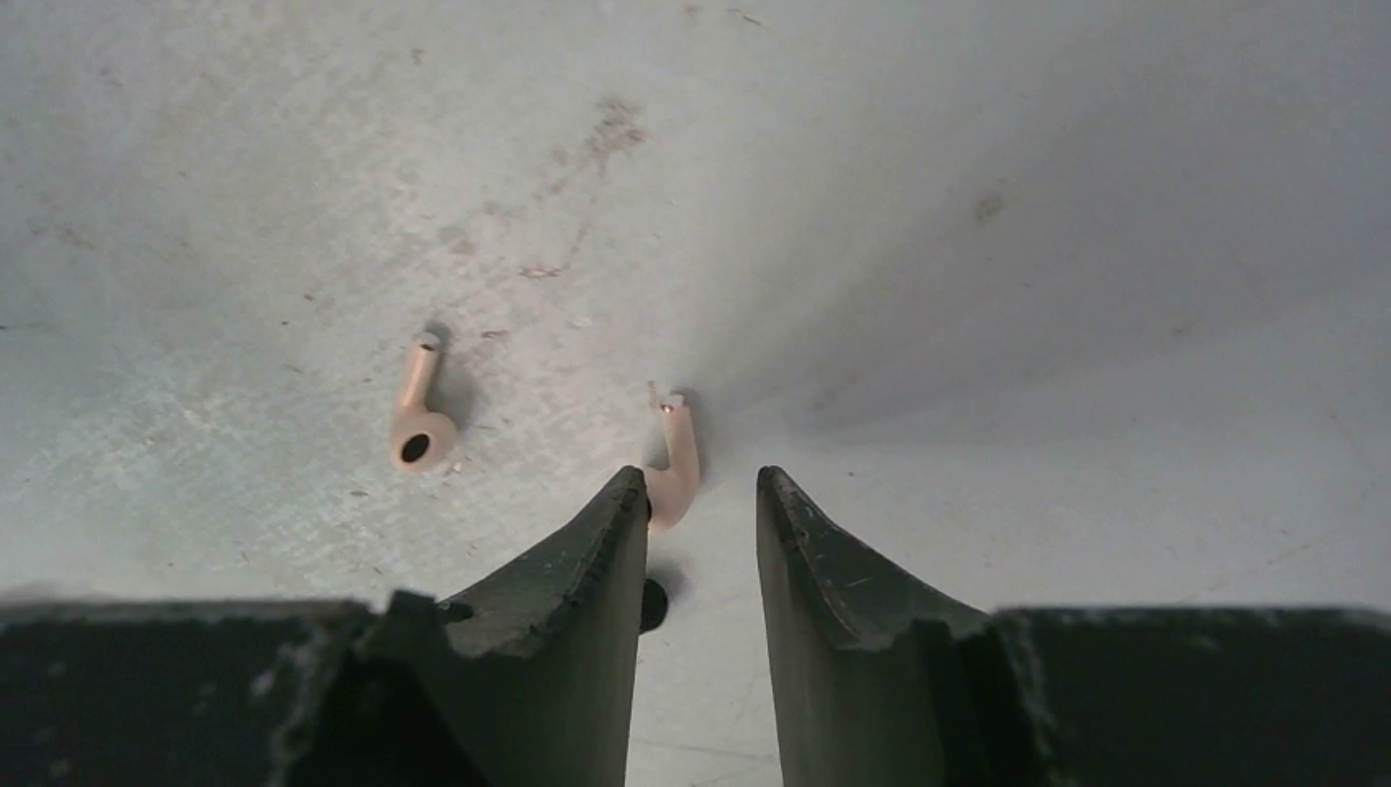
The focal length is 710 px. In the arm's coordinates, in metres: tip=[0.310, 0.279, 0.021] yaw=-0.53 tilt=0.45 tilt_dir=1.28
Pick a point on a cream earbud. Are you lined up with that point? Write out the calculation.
Cream earbud: at (422, 430)
Spot straight below the gripper: (704, 451)
Offset right in the picture ~ -0.060 m
Offset up in the picture ~ 0.009 m
Picture right, in the arm's axes = (cos(yaw), sin(yaw)) = (cos(-0.53), sin(-0.53)) = (0.863, -0.506)
Picture up, in the arm's axes = (-sin(yaw), cos(yaw)) = (0.506, 0.863)
Move = offset right * picture right + offset up * picture up = -0.060 * (0.863, -0.506) + 0.009 * (0.506, 0.863) = (-0.047, 0.038) m
New position = tip + move = (0.310, 0.279) + (-0.047, 0.038) = (0.263, 0.317) m
Distance to move = sqrt((-0.047)**2 + 0.038**2) = 0.060 m
Lined up (within 0.02 m)? 0.060 >= 0.02, so no
